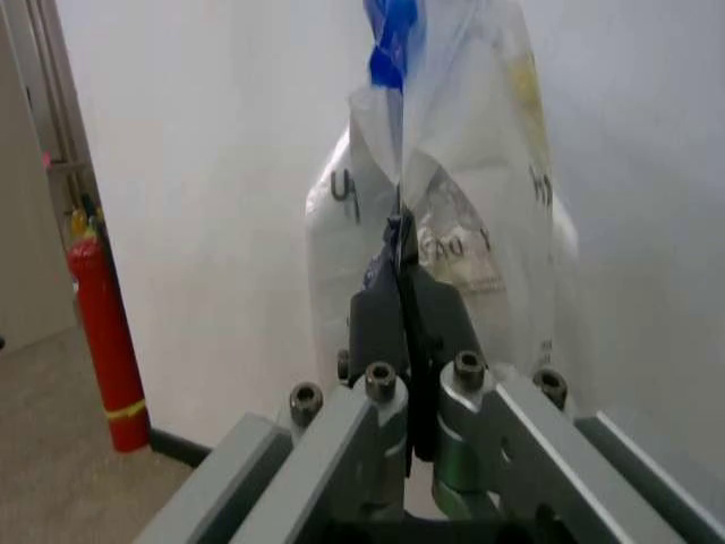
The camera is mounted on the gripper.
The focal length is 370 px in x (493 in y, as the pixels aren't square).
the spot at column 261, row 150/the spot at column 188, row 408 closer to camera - The spot at column 261, row 150
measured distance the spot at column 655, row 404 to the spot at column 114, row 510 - 986 millimetres
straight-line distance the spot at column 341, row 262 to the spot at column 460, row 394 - 405 millimetres
